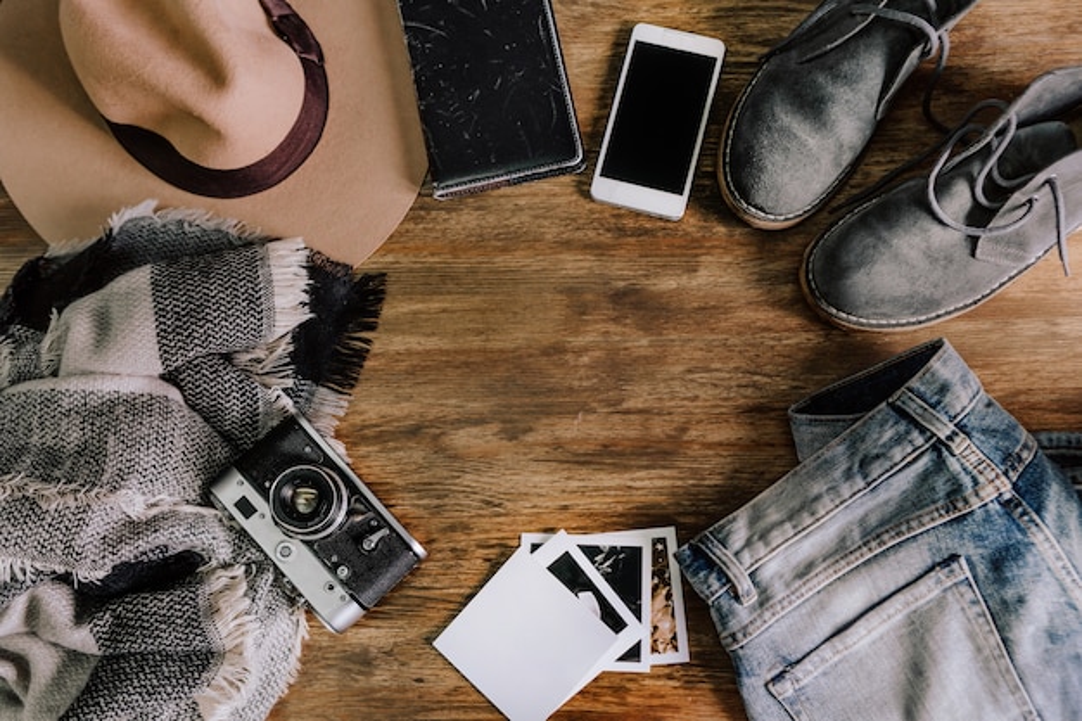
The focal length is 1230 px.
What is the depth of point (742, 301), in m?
0.86
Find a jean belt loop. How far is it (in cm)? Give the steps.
Pixel: (728, 567)
Edge pixels: (702, 535), (754, 599)
Size in the image = √((754 − 702)² + (599 − 535)²) = 82 px
Physical size ≈ 5.4 cm
Depth = focal length × physical size ÷ size in the image = 1230 × 5.4 ÷ 82 = 81.0 cm
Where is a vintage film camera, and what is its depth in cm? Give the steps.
Pixel: (317, 523)
Edge pixels: (251, 450), (382, 595)
Size in the image = √((382 − 251)² + (595 − 450)²) = 195 px
Physical size ≈ 13.2 cm
Depth = focal length × physical size ÷ size in the image = 1230 × 13.2 ÷ 195 = 83.3 cm
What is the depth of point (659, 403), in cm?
85.6
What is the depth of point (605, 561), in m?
0.85
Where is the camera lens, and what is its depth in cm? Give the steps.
Pixel: (308, 502)
Edge pixels: (270, 493), (344, 509)
Size in the image = √((344 − 270)² + (509 − 493)²) = 76 px
Physical size ≈ 5.1 cm
Depth = focal length × physical size ÷ size in the image = 1230 × 5.1 ÷ 76 = 82.5 cm
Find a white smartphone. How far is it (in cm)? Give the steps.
Pixel: (657, 121)
Edge pixels: (635, 208), (681, 31)
Size in the image = √((681 − 635)² + (208 − 31)²) = 183 px
Physical size ≈ 12.7 cm
Depth = focal length × physical size ÷ size in the image = 1230 × 12.7 ÷ 183 = 85.4 cm
